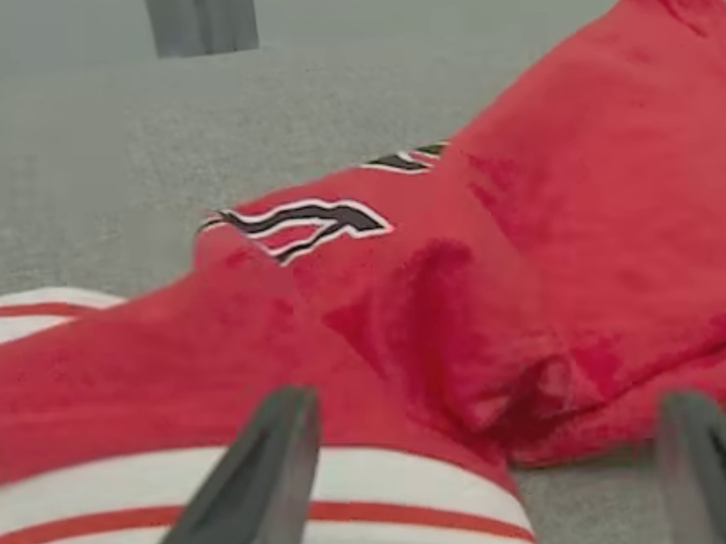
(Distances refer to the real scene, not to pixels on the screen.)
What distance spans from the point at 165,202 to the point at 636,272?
0.493 feet

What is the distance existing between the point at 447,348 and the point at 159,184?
150mm

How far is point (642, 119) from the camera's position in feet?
0.885

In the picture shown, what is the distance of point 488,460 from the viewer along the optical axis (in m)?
0.173

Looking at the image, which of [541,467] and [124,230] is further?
[124,230]

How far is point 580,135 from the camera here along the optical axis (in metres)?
0.257

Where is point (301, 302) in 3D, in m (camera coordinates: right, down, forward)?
(-0.012, 0.007, 0.179)

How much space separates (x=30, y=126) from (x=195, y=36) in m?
0.387

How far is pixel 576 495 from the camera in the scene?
189mm

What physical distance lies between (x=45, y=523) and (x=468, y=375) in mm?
84

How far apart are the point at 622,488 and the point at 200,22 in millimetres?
584

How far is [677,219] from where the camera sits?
222mm

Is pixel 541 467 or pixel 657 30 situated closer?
pixel 541 467

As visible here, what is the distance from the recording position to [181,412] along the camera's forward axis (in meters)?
0.167

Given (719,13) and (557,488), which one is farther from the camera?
(719,13)

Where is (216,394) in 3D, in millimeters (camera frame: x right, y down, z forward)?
(-28, 24, 169)

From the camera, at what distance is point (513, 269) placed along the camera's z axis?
0.184 meters

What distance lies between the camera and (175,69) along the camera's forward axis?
0.368m

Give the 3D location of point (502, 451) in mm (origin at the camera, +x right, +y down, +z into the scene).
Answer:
(31, 39, 184)

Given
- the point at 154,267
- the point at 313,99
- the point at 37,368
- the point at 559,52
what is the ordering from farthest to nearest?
the point at 313,99 → the point at 559,52 → the point at 154,267 → the point at 37,368

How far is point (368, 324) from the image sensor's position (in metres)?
0.175

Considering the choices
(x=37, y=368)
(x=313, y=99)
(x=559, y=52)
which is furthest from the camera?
(x=313, y=99)

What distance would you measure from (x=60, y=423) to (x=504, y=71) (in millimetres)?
255
